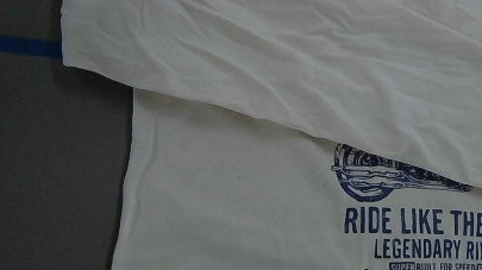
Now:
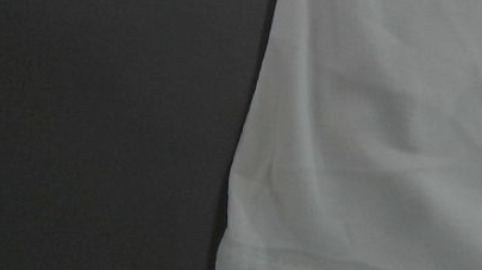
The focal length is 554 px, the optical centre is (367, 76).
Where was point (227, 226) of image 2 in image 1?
out of view
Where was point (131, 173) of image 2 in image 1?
out of view
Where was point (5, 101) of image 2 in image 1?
out of view
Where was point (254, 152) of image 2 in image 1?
out of view
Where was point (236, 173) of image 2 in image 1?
out of view
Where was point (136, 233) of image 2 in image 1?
out of view
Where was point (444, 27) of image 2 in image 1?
out of view
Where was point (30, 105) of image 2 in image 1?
out of view
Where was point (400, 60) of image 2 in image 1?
out of view
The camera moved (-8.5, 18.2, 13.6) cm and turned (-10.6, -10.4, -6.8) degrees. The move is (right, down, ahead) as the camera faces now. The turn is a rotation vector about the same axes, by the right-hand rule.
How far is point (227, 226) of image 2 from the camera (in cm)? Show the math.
In image 1: out of view, so can't triangulate
Depth by eye ≈ 18.2 cm
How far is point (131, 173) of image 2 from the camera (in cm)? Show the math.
In image 1: out of view, so can't triangulate
Depth by eye ≈ 17.9 cm
